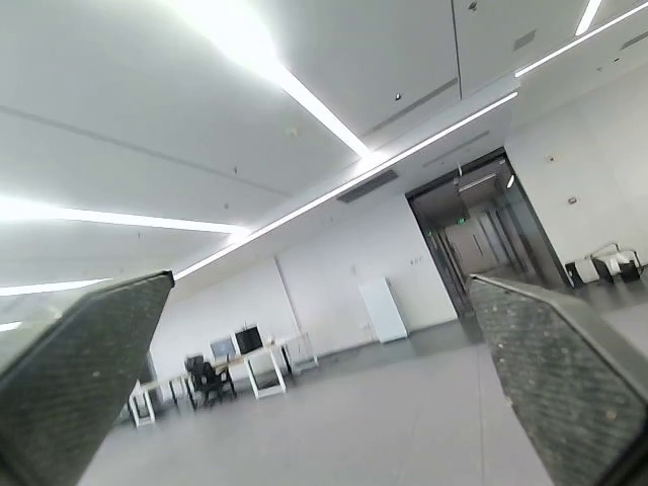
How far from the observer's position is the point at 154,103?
5.986ft

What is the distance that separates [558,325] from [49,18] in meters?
1.937

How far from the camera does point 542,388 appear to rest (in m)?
0.062

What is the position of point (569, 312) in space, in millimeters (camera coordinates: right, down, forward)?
(46, 10, 58)

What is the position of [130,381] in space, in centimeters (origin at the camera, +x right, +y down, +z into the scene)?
(-4.6, 2.9, 7.3)

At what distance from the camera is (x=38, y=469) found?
52 mm

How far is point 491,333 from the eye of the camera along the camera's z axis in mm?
80

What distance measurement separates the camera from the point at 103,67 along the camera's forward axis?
1.512 m

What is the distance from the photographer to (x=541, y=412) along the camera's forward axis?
63mm

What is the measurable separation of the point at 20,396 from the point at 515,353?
0.096 metres

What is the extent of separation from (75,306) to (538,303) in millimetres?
95

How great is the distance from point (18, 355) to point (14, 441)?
14mm

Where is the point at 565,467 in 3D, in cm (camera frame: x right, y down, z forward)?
(4.4, 3.8, 5.6)

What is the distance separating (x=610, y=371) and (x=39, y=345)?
9.4 cm

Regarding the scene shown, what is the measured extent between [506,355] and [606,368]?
0.026 metres

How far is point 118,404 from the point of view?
6.9 centimetres

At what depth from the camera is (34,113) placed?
1.595 metres

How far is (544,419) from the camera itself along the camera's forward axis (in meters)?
0.062
